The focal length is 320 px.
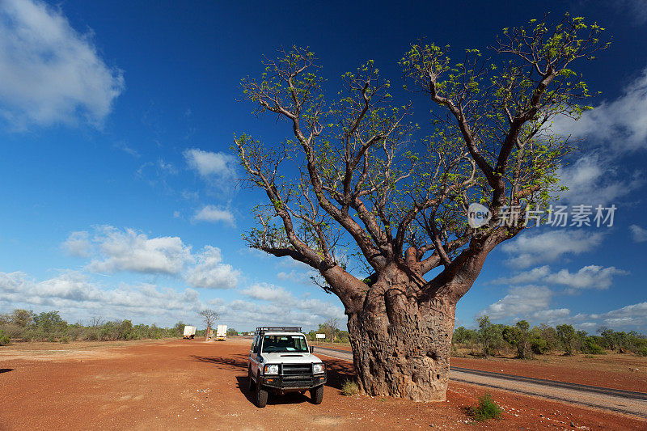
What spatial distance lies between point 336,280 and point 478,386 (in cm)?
936

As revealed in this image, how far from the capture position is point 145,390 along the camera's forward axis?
37.2 ft

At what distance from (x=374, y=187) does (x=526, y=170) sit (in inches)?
237

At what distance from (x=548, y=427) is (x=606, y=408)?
5963mm

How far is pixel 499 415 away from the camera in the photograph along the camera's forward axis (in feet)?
26.2

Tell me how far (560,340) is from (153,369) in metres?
51.3

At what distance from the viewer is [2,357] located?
19.1 m

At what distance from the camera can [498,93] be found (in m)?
9.55

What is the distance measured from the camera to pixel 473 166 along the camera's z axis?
12.3 meters

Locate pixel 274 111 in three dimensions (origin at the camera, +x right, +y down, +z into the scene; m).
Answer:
(-1.94, -4.15, 12.66)

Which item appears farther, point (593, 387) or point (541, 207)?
point (593, 387)

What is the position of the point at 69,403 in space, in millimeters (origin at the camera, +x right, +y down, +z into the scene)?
(-7238, 5362, 9062)

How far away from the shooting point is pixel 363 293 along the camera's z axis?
39.2 feet

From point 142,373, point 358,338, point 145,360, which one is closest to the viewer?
point 358,338

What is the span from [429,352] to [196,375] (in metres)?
10.5

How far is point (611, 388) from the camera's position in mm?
16797

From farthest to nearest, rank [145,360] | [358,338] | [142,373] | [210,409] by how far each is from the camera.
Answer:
[145,360]
[142,373]
[358,338]
[210,409]

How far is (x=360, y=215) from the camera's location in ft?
43.3

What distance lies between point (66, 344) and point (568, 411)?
4534 centimetres

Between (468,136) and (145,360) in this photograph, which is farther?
(145,360)

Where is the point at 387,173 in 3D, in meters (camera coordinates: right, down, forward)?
(2.86, -1.87, 14.16)

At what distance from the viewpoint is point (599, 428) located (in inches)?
297

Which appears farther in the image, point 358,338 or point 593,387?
point 593,387
